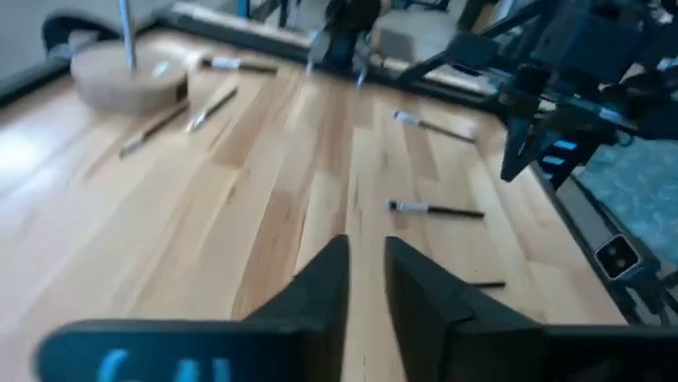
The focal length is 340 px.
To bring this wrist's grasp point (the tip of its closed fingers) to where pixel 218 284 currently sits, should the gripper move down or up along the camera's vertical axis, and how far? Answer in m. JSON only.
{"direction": "down", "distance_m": 0.058}

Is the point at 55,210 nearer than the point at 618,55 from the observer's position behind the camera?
No

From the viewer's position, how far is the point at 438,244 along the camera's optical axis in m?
0.392

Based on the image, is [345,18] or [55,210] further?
[345,18]

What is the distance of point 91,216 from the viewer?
0.309 m

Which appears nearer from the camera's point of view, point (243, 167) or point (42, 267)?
point (42, 267)

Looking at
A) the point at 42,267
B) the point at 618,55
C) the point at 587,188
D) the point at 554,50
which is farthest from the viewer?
the point at 587,188

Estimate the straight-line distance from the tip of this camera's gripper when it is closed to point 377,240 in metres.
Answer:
0.269

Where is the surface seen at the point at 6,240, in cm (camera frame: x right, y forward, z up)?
(-27.0, 27.4, -3.8)

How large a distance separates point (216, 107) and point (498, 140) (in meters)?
0.503

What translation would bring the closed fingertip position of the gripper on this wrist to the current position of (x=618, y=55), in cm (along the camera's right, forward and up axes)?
(16.8, 10.9, 10.8)

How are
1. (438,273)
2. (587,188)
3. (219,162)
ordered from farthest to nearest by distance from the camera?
(587,188) > (219,162) > (438,273)

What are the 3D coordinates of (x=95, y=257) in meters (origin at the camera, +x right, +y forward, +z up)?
(-0.204, 0.281, -0.053)

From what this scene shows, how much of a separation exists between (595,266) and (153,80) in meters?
0.615

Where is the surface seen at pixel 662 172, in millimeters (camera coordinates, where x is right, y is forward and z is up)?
(1921, 2031, 127)

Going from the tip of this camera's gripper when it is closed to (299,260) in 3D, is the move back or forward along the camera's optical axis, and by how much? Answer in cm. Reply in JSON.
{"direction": "forward", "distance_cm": 21.9}

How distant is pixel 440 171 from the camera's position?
0.514 meters

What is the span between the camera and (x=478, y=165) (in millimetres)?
557

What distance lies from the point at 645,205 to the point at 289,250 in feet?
8.621

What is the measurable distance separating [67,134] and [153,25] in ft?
1.275

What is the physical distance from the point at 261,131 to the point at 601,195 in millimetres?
2742

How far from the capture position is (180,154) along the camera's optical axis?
40.5 cm

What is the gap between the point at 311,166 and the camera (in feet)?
1.473

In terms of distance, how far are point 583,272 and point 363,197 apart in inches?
11.12

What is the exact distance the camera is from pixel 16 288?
24.9 centimetres

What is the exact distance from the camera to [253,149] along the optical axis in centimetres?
44.8

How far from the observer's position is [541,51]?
259mm
